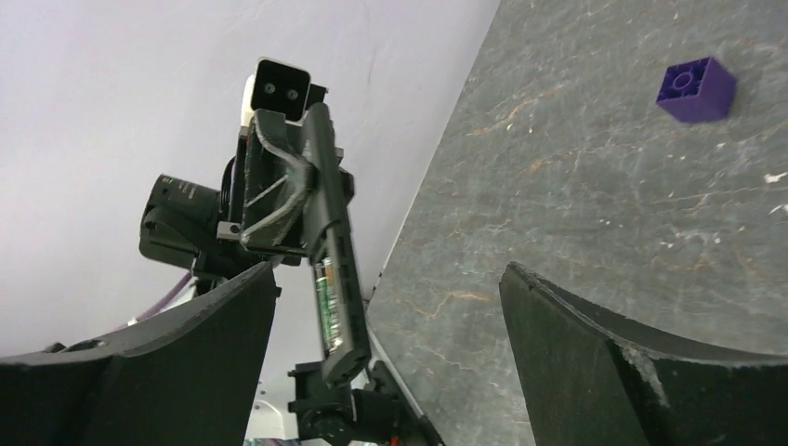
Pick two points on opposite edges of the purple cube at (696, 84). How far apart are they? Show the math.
True span: about 4.7 cm
Opposite edges: (696, 60), (696, 122)
Span in the image = 122 - 60 = 62 px
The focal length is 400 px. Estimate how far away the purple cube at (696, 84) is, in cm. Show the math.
Distance from the camera = focal length * true span / span in the image = 400 * 4.7 / 62 = 30.3 cm
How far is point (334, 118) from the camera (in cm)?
71.9
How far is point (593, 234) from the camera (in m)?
0.374
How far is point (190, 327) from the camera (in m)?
0.086
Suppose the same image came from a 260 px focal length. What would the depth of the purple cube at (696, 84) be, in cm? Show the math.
Distance from the camera = focal length * true span / span in the image = 260 * 4.7 / 62 = 19.7 cm
